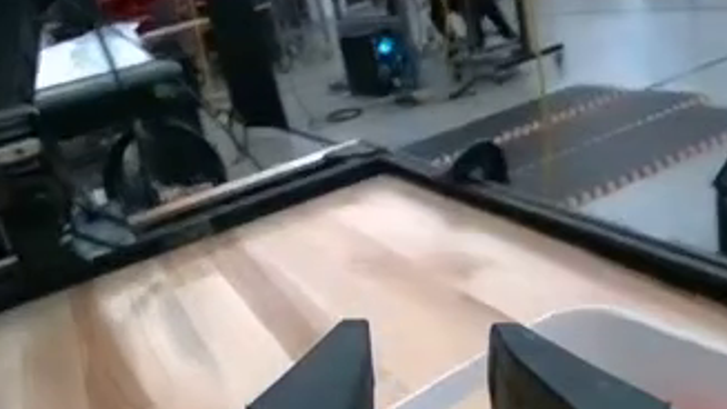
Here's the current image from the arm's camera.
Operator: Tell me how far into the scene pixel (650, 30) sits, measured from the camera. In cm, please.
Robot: 488.4
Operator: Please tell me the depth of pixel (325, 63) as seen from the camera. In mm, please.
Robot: 5083
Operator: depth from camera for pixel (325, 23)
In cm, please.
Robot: 501.5
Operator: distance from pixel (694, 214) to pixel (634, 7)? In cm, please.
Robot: 341.1
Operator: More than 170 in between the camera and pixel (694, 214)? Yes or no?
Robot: No
